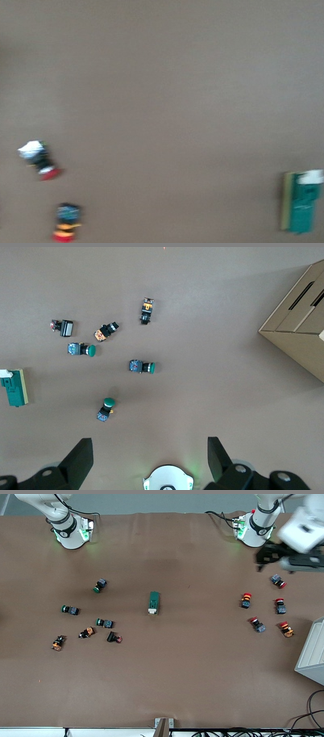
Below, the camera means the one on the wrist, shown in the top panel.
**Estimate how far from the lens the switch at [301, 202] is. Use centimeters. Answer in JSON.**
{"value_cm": 61.2}

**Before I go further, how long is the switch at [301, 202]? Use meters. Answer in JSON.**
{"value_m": 0.130}

